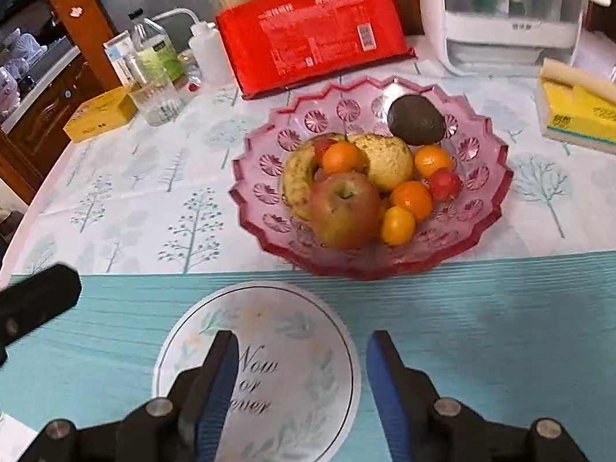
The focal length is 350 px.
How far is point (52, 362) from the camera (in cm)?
36.1
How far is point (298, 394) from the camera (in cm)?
28.7
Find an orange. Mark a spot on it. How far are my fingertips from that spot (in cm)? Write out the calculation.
Where the fingertips would meet: pixel (304, 344), depth ≈ 12.9 cm
Orange: pixel (344, 156), depth ≈ 32.0 cm
Forward = object depth - fingertip depth = 32.0 - 12.9 = 19.1 cm
Right of the fingertips ≈ 3.8 cm
Down from the fingertips ≈ -12.0 cm
Total distance = √(forward² + right² + down²) = √(19.1² + 3.8² + (-12.0)²) = 22.9 cm
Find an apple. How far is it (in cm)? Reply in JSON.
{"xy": [344, 209], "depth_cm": 28.0}
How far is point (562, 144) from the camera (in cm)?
36.0
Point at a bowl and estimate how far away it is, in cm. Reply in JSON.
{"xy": [485, 195], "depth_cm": 28.8}
